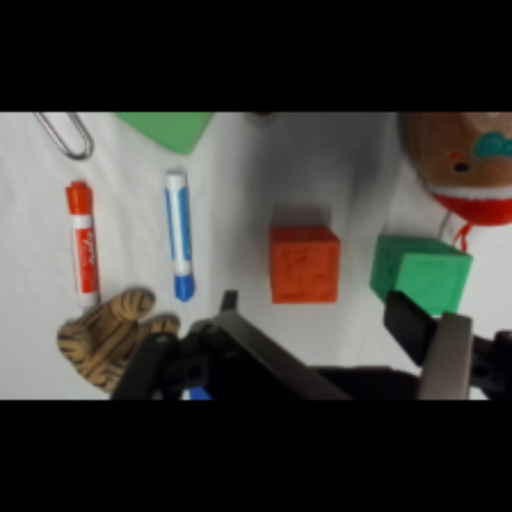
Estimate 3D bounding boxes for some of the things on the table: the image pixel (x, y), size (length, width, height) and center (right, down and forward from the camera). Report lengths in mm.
orange block: [305, 261]; [61, 58, 47]; [42, 5, 255] mm
light green object: [433, 273]; [61, 60, 51]; [146, 16, 255] mm
blue marker: [177, 181]; [124, 20, 17]; [-71, -17, 266] mm
red marker: [78, 197]; [124, 18, 15]; [-165, -8, 271] mm
brown plush toy: [99, 346]; [76, 72, 76]; [-131, 74, 265] mm

